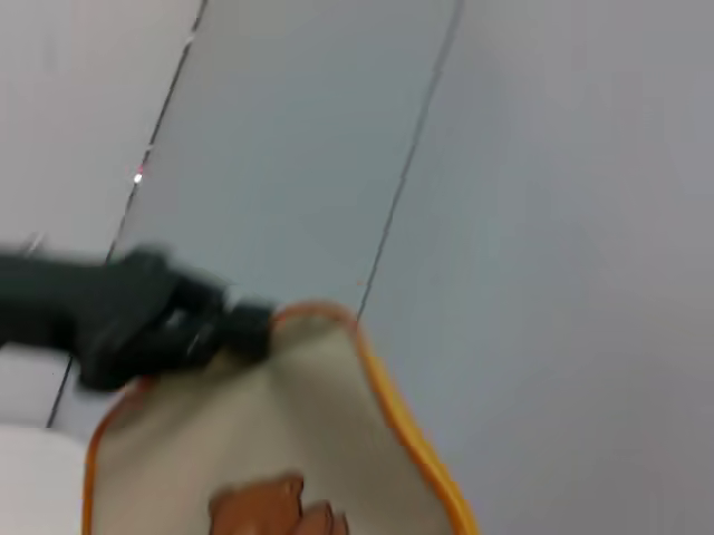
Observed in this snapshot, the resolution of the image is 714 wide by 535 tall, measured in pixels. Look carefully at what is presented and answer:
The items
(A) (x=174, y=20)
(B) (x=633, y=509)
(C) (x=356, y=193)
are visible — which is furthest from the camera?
(A) (x=174, y=20)

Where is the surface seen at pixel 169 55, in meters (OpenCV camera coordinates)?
(-0.264, -0.289, 0.919)

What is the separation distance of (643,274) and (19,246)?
0.684m

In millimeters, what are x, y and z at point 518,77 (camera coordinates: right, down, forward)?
(152, -190, 673)

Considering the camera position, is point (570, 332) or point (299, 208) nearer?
point (570, 332)

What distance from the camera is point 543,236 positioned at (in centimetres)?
61.4

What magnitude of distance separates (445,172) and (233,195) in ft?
0.917

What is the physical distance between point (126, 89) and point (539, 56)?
0.523 metres

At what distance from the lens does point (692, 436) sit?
0.523 metres

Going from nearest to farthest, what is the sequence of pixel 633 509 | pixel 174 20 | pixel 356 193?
pixel 633 509 < pixel 356 193 < pixel 174 20

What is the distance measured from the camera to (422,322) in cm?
65.2

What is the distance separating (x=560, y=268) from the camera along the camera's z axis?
0.600 meters

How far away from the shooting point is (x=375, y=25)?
30.88 inches

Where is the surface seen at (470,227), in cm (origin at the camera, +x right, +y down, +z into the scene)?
(10.2, -4.0, 65.4)

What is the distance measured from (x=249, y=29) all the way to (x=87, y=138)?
249mm

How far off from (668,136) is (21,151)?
0.688m

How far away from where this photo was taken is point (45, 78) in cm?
79.4

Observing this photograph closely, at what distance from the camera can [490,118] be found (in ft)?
2.216

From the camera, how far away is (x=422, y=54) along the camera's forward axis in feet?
2.428

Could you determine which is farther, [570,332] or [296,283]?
[296,283]

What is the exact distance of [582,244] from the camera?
0.596 meters

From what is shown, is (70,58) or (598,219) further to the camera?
(70,58)

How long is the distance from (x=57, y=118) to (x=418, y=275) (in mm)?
483
